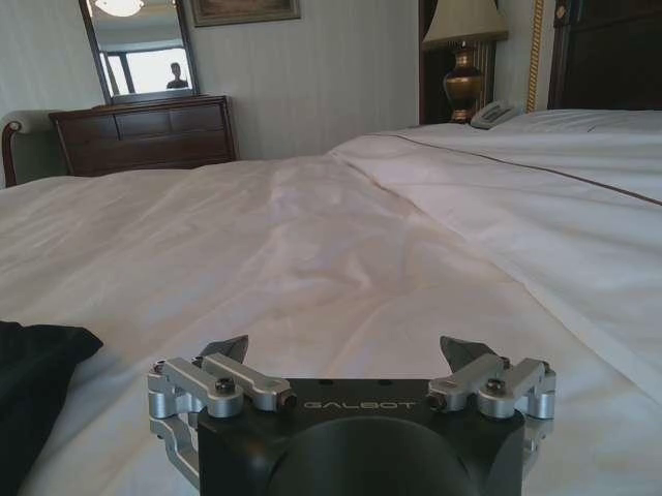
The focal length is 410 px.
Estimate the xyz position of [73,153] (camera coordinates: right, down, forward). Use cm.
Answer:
(-174.6, -67.8, 277.8)

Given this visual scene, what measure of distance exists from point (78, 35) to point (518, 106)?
10.079ft

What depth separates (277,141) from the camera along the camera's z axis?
3.428m

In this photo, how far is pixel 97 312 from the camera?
453 millimetres

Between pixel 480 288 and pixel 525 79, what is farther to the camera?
pixel 525 79

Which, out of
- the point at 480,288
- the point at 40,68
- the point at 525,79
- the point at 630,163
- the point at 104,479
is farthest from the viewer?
the point at 40,68

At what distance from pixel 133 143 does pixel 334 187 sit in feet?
8.066

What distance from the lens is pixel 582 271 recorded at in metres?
0.345

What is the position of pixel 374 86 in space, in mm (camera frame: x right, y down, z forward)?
(406, -1386, 3390)

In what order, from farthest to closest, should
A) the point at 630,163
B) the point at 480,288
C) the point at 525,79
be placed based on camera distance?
the point at 525,79 > the point at 630,163 > the point at 480,288

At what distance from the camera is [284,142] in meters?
3.439

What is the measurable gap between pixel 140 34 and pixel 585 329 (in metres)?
3.537

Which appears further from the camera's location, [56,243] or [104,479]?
[56,243]

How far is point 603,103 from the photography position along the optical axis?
1.547m

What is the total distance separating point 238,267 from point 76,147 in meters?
2.834

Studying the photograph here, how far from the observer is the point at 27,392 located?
30.2 centimetres

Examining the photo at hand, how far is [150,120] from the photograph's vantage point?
109.15 inches

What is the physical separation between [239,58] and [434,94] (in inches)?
62.88

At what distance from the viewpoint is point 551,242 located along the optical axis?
0.390 m

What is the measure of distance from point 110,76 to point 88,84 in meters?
0.188

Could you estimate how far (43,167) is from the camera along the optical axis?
2.805 m

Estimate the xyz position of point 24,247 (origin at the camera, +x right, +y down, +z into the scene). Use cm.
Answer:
(-52.2, -0.7, 69.4)

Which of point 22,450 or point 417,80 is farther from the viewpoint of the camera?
point 417,80
